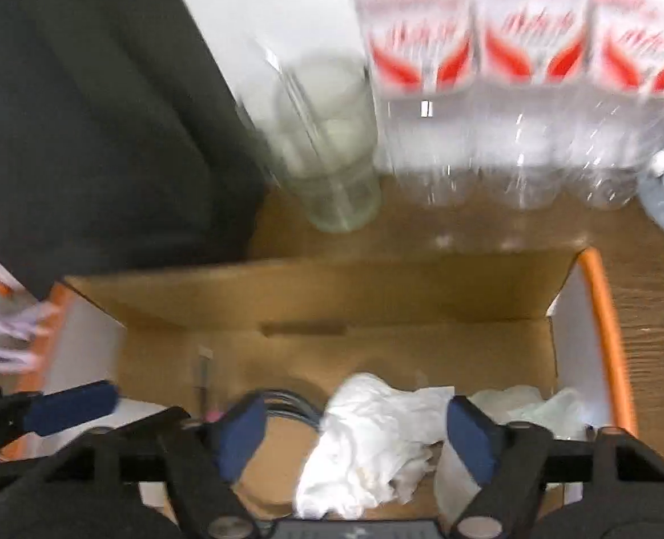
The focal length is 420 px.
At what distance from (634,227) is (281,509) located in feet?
0.971

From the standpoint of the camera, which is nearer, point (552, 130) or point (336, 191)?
point (552, 130)

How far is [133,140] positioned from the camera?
0.204 meters

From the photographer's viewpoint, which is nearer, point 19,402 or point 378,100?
point 19,402

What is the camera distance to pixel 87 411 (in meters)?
0.185

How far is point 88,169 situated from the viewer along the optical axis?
224 millimetres

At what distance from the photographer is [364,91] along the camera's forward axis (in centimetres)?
26.6

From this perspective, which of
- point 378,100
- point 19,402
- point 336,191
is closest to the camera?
point 19,402

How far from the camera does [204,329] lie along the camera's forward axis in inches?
11.54

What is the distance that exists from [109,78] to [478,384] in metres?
0.258

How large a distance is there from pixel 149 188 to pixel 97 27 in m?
0.101

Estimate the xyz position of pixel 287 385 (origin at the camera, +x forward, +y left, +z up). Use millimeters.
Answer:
(253, 28, -71)

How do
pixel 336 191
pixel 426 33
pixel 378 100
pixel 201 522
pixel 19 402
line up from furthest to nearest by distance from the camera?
pixel 336 191, pixel 378 100, pixel 426 33, pixel 19 402, pixel 201 522

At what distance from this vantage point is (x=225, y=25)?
0.251 metres

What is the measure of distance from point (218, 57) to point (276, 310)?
0.186m

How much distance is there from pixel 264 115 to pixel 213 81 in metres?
0.046

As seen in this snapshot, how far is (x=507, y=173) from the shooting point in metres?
0.293

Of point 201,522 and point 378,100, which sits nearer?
point 201,522

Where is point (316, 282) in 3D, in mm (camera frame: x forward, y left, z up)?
(226, 8, -7)

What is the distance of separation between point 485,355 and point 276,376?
0.419 ft

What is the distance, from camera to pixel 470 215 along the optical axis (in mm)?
289

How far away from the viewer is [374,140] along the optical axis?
0.894 ft

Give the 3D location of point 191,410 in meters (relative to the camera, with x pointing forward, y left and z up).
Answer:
(0.261, 0.095, -0.092)
